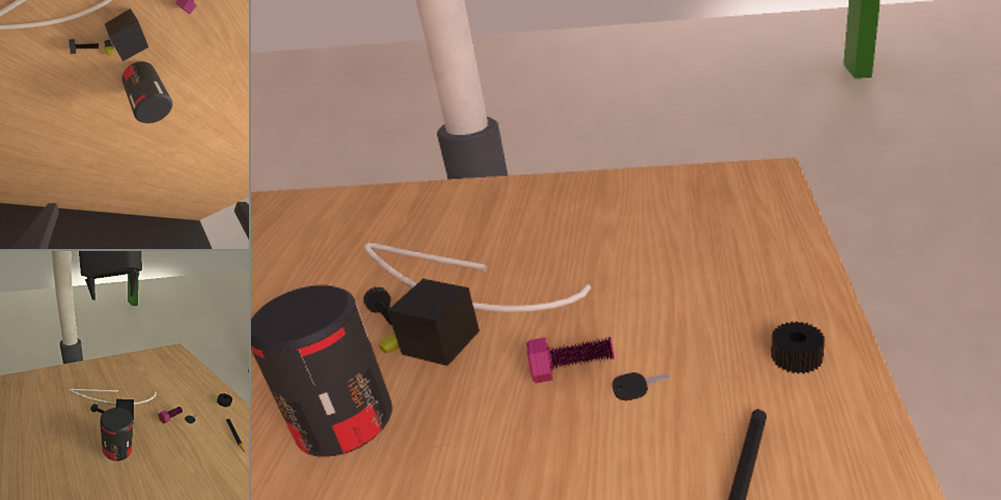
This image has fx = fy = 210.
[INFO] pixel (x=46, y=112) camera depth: 46.6 centimeters
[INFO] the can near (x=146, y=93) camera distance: 35.4 centimeters
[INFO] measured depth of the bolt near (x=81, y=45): 35.5 centimeters
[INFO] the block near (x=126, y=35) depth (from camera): 32.1 centimeters
